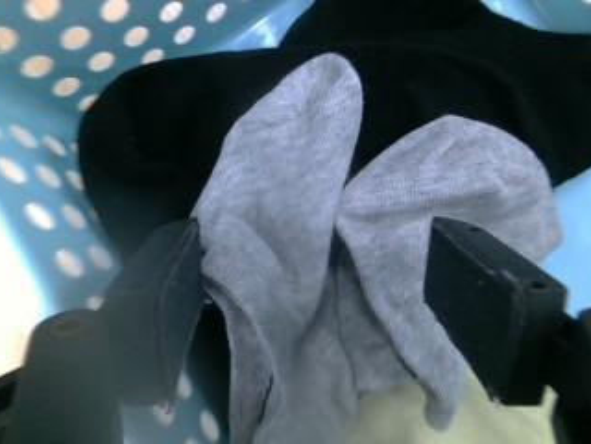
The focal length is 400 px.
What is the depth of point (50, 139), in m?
0.138
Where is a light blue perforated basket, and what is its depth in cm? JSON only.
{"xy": [2, 67], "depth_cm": 11.8}
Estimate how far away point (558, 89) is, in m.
0.151
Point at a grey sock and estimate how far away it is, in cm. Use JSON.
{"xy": [458, 171], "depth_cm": 11.2}
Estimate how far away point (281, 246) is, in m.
0.114
